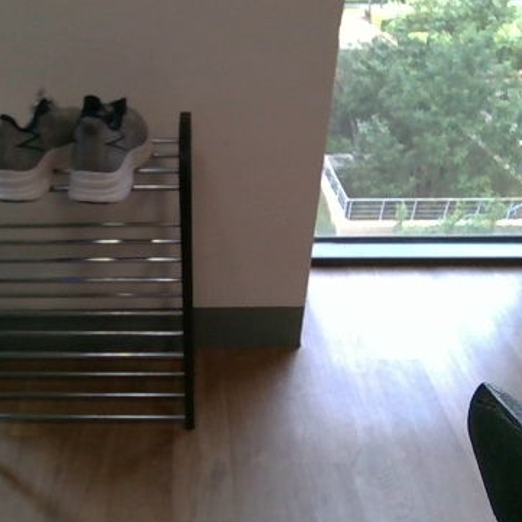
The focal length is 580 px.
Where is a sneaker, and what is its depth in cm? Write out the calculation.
Position in the image: (112, 135)
Endpoints: (106, 201), (117, 100)
Apparent size = √((117 − 106)² + (201 − 100)²) = 102 px
Actual size ≈ 14.3 cm
Distance from the camera = focal length × actual size ÷ apparent size = 580 × 14.3 ÷ 102 = 81.3 cm
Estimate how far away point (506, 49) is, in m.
1.301
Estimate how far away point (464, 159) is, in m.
1.464
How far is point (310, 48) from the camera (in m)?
0.830
